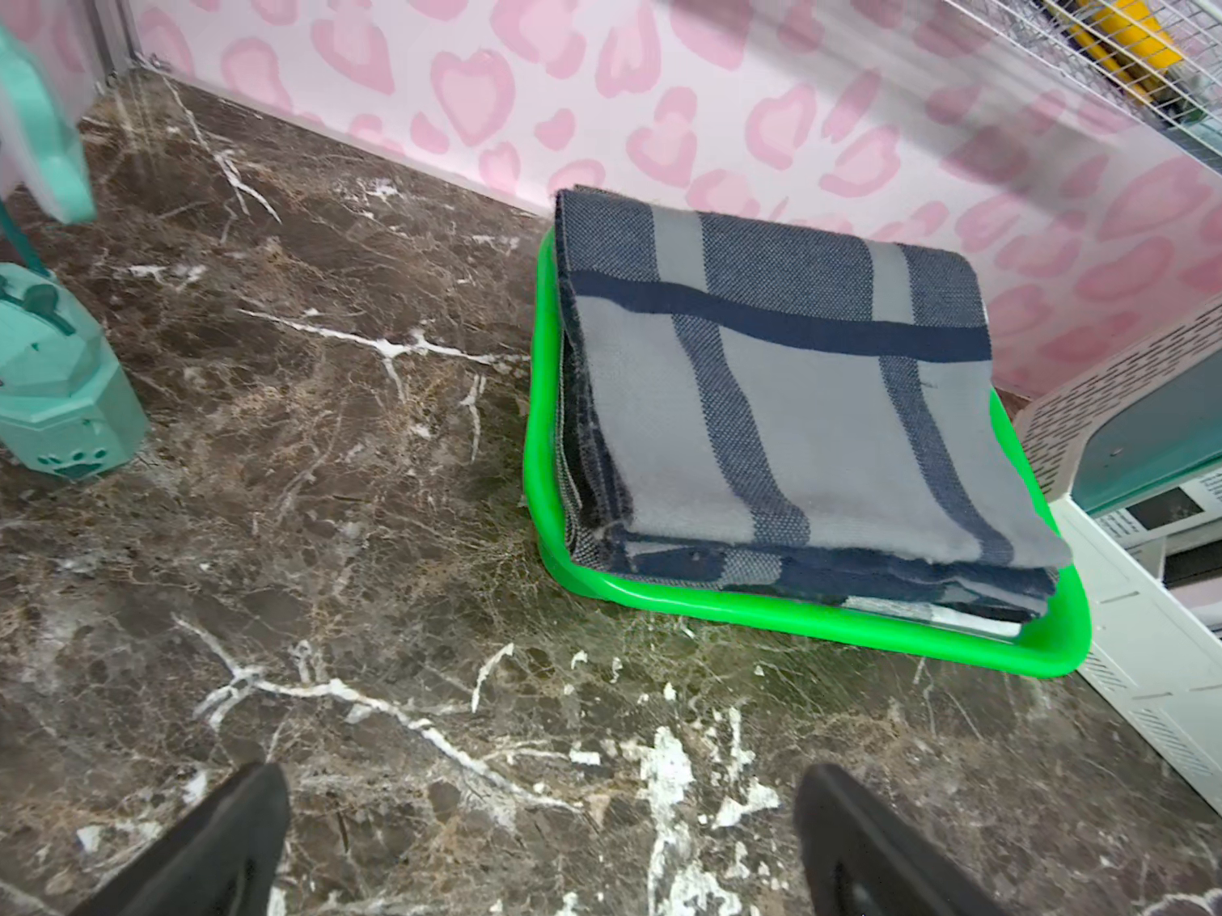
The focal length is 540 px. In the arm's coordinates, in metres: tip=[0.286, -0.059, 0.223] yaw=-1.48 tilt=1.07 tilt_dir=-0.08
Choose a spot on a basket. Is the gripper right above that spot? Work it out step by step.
Basket: pixel (788, 617)
Going straight down, the gripper lands at: (414, 833)
Gap right in the picture ~ 0.167 m
Gap up in the picture ~ 0.085 m
Picture right, in the arm's axes = (cos(yaw), sin(yaw)) = (cos(-1.48), sin(-1.48)) = (0.091, -0.996)
Picture up, in the arm's axes = (-sin(yaw), cos(yaw)) = (0.996, 0.091)
Move = gap right * picture right + gap up * picture up = 0.167 * (0.091, -0.996) + 0.085 * (0.996, 0.091) = (0.100, -0.159) m
New position = tip + move = (0.286, -0.059) + (0.100, -0.159) = (0.386, -0.218) m
Length of the move = sqrt(0.100**2 + (-0.159)**2) = 0.188 m
Lined up (within 0.02 m)? 0.188 >= 0.02, so no
